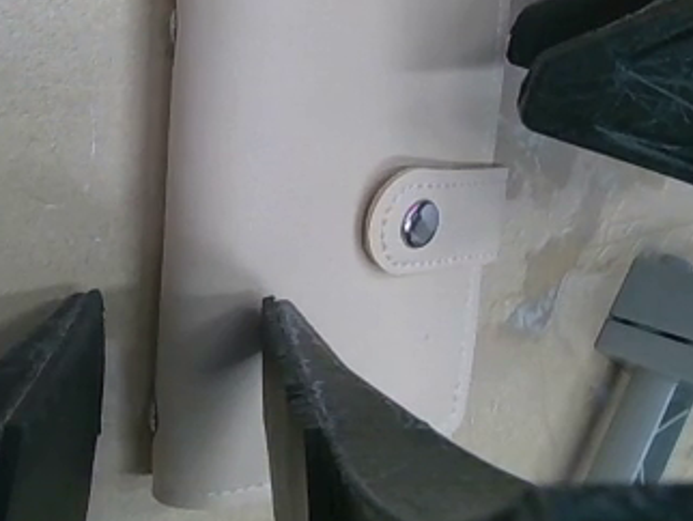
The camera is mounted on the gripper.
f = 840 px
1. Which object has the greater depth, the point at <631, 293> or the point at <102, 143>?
The point at <631, 293>.
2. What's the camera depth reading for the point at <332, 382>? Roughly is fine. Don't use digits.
Eleven centimetres.
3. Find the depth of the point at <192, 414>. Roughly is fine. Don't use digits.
Fifteen centimetres.
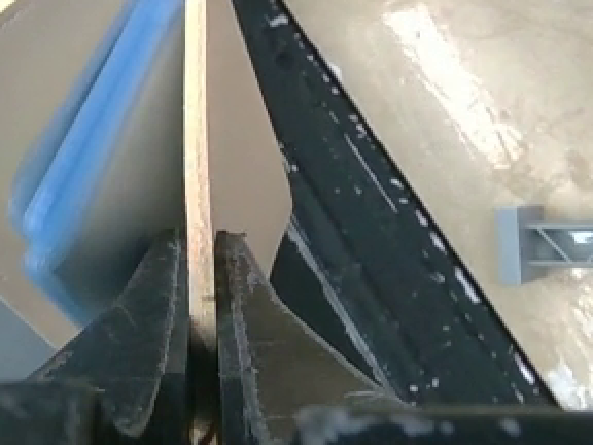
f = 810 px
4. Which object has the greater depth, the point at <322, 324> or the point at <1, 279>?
The point at <322, 324>.
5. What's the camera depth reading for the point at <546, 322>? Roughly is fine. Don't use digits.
Thirty-six centimetres.
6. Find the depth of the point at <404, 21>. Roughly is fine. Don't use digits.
Thirty-nine centimetres.
